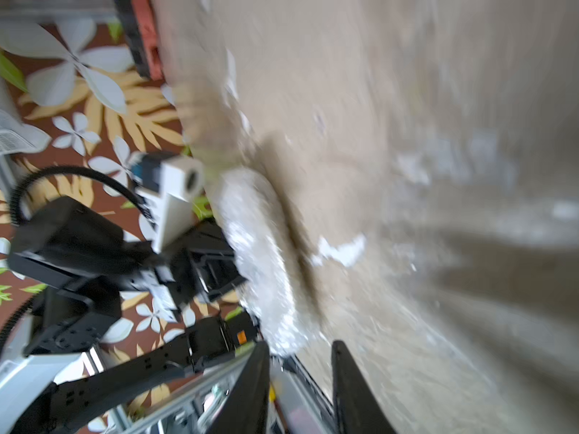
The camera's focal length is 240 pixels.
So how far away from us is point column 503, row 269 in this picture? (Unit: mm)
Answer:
63
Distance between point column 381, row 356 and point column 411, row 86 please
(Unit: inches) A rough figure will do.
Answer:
5
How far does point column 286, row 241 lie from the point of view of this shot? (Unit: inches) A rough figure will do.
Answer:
7
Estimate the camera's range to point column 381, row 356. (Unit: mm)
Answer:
132
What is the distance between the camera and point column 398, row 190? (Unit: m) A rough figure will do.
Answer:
0.09
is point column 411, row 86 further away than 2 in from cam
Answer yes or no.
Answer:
yes
